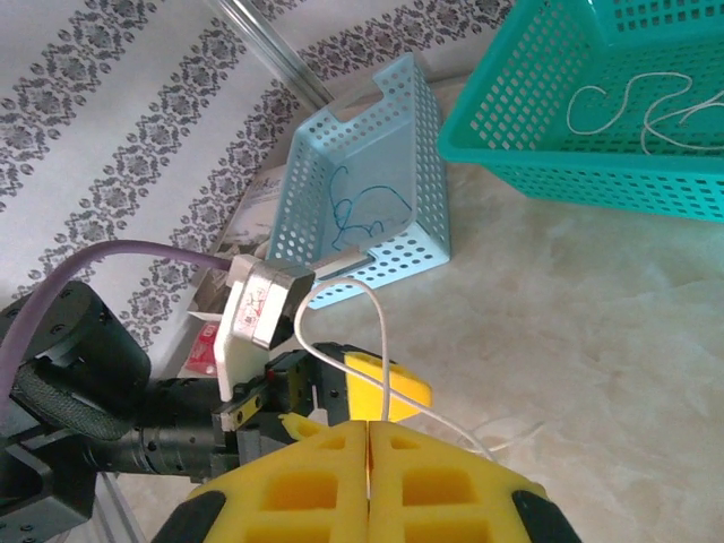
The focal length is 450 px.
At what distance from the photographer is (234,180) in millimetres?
784

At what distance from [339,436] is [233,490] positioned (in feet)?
0.077

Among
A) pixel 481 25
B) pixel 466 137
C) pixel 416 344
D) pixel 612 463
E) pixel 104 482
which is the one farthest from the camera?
pixel 104 482

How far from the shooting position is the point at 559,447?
0.310 meters

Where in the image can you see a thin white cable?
[381,328]

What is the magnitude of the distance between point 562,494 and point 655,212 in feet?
0.721

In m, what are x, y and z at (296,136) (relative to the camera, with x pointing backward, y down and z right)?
(-0.652, -0.205, -0.096)

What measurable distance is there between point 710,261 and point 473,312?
181 mm

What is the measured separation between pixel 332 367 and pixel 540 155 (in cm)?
20.5

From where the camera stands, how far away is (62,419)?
213 millimetres

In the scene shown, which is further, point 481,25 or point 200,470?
point 481,25

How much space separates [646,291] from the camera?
0.325 m

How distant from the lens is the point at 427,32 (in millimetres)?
610

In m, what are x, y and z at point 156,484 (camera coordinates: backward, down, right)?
(-0.586, 0.277, -0.273)

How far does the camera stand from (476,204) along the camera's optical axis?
1.558ft

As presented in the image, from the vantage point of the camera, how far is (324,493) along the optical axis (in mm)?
71

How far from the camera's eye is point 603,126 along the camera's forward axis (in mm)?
414

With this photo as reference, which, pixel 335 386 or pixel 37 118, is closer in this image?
pixel 335 386
